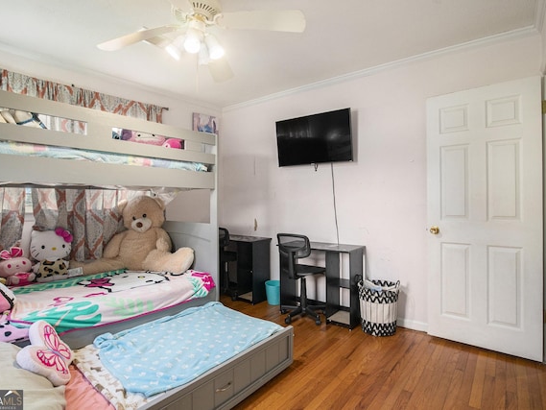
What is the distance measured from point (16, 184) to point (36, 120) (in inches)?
29.5

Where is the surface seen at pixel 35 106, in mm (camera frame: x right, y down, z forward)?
(-1393, -579, 1766)

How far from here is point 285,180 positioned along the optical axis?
3.70 meters

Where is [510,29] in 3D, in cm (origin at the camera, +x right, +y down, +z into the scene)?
(181, -134, 234)

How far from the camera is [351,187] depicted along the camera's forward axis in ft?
10.5

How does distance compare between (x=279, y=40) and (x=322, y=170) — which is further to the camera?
(x=322, y=170)

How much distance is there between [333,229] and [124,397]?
2.43 meters

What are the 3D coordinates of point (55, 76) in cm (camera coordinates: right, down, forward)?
(-202, -119, 280)

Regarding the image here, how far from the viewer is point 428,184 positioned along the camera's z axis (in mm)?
2677

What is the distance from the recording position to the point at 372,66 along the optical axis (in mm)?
2995

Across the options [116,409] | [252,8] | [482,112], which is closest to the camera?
[116,409]

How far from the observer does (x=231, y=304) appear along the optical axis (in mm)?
3507

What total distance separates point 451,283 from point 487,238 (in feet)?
1.52

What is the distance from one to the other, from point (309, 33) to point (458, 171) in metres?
1.64

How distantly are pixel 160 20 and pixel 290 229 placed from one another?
95.4 inches

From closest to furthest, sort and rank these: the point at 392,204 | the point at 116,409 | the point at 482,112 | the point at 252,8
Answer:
the point at 116,409, the point at 252,8, the point at 482,112, the point at 392,204

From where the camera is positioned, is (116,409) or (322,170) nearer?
(116,409)

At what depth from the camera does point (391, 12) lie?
212 centimetres

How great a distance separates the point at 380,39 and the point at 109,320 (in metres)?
2.93

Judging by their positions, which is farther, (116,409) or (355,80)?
(355,80)

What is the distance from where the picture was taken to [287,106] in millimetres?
3678

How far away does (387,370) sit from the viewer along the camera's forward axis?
2.13 m

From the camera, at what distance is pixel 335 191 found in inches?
130
